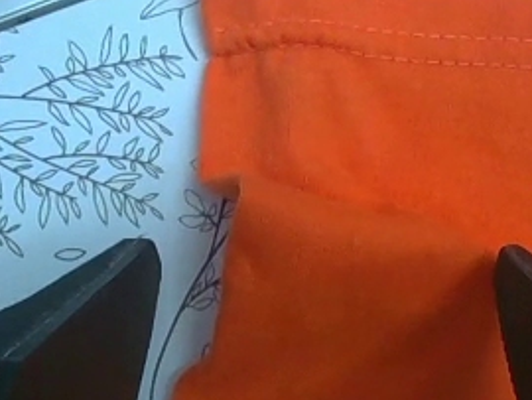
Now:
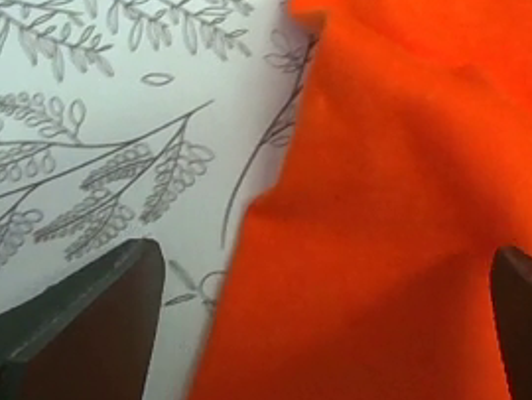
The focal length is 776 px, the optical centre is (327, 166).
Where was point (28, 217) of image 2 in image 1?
out of view
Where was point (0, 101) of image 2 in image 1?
out of view
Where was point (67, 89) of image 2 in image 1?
out of view
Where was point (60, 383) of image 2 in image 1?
on the gripper
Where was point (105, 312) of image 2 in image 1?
on the gripper
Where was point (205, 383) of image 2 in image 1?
out of view
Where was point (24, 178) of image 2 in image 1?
out of view
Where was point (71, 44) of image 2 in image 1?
out of view
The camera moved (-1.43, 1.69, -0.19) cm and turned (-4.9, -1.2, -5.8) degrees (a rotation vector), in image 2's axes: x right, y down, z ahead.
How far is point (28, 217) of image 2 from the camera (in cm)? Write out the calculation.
Match in image 1: out of view, so can't triangulate
Depth ~ 15.1 cm
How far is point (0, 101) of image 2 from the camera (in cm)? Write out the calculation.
Match in image 1: out of view, so can't triangulate
Depth ~ 15.2 cm
